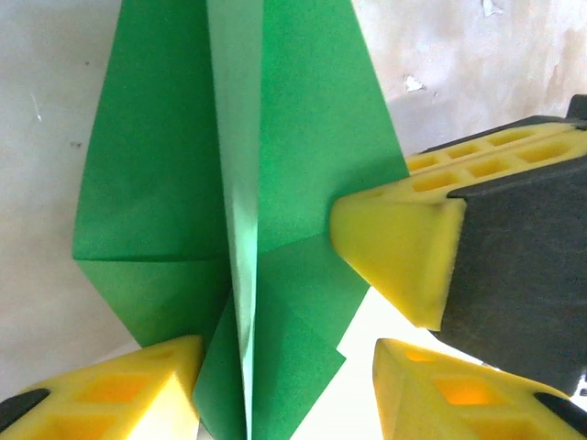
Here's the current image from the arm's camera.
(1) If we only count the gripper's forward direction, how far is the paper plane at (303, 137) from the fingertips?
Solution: 0.7 inches.
